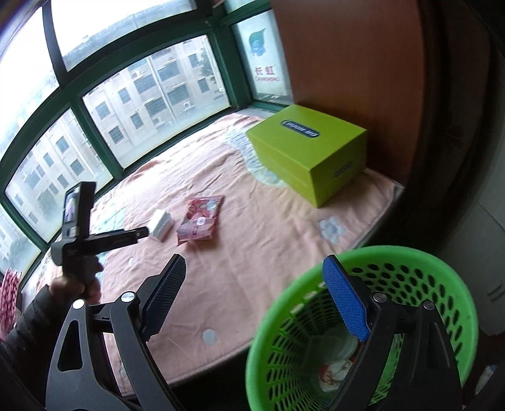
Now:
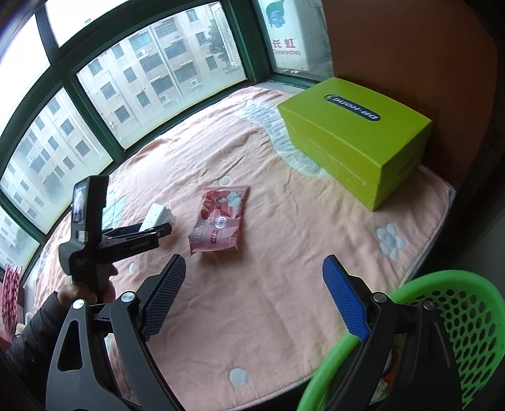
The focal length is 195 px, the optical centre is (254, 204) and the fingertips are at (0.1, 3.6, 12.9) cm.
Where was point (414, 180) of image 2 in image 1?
[358, 181]
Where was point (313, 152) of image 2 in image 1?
[273, 167]
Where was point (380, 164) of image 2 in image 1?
[309, 168]
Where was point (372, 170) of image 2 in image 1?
[305, 173]
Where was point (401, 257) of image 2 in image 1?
[341, 241]
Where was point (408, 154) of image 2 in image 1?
[342, 160]
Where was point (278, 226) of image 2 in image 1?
[243, 222]
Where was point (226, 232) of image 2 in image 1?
[204, 227]
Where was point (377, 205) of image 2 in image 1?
[321, 202]
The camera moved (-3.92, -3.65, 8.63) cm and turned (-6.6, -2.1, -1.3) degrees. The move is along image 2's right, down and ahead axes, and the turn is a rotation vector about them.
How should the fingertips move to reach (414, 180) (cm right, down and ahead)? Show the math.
Match in image 1: (358, 181)
Lens distortion: too large to triangulate
Estimated depth ≈ 22.0 cm
Right of the camera ≈ 24.4 cm
Down from the camera ≈ -3.7 cm
From the fingertips = (right, down, depth) − fingertips = (24.4, -3.7, 22.0) − (0.1, 3.6, 12.9) = (24.3, -7.3, 9.1) cm
Would closing now pinch that exact spot? no
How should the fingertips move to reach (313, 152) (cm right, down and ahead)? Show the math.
Match in image 1: (273, 167)
Lens distortion: too large to triangulate
Estimated depth ≈ 29.3 cm
Right of the camera ≈ 9.5 cm
Down from the camera ≈ -8.2 cm
From the fingertips = (right, down, depth) − fingertips = (9.5, -8.2, 29.3) − (0.1, 3.6, 12.9) = (9.4, -11.8, 16.4) cm
Would closing now pinch that exact spot? no
